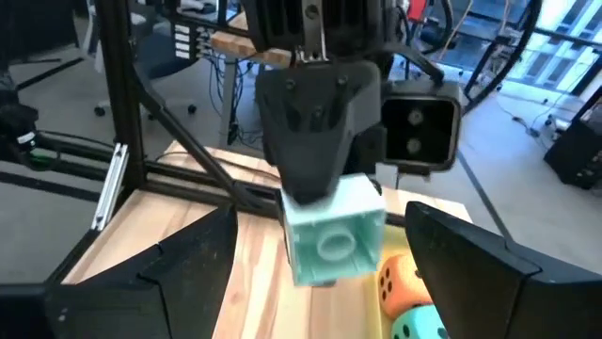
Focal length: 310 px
Query: If you stood behind the camera looking the way it points, which hand would be on the side of the blue block seen at <419, 325>: left or right?
Result: right
Query: Is it false that the blue block seen at <419, 325> is closer to the camera than the pale teal building block seen at <335, 226>?
Result: yes
Query: Is it true that the blue block seen at <419, 325> is anywhere but the left half of the image?
Result: yes
Query: Relative to the blue block seen at <419, 325>, does the pale teal building block seen at <335, 226> belong to the foreground or the background of the shot?
Result: the foreground
